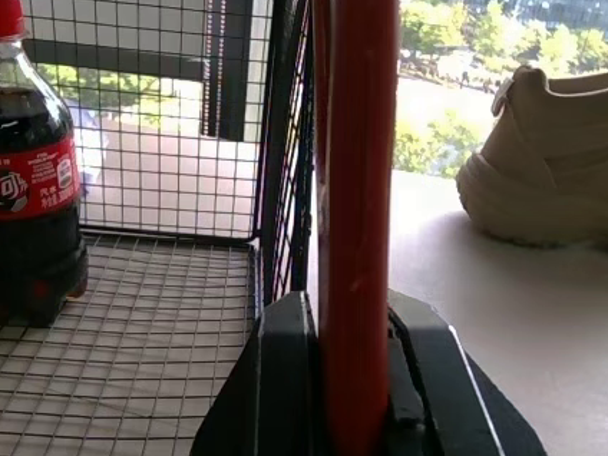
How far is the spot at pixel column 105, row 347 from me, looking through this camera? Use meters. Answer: 0.272 meters.
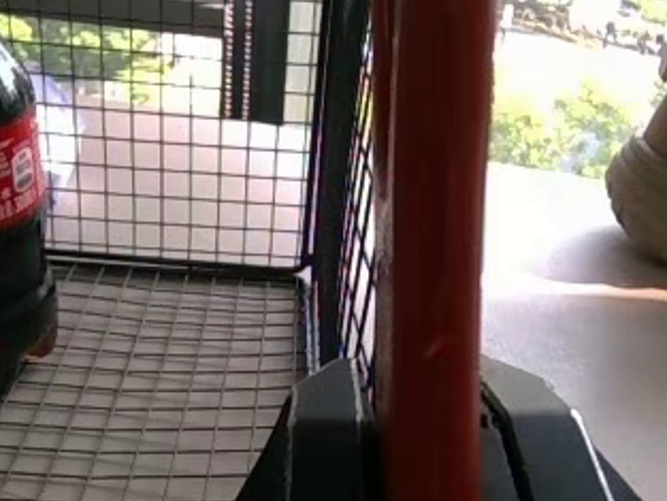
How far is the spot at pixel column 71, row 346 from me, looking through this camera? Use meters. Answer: 0.317 meters.
